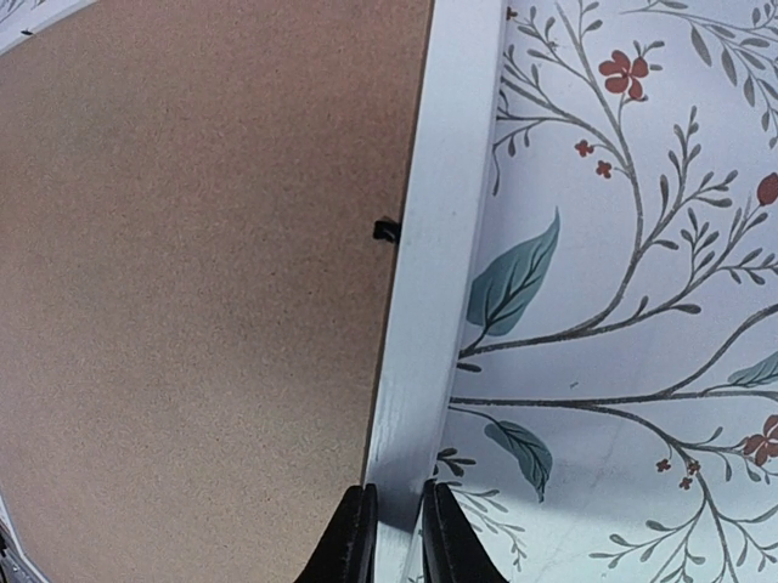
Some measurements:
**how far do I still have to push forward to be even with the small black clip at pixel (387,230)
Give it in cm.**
Something like 2.7 centimetres.

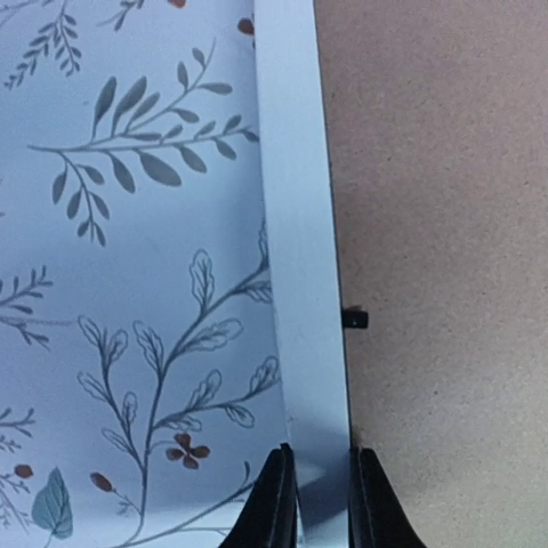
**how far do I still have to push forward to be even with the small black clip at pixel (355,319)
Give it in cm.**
Something like 2.1 centimetres.

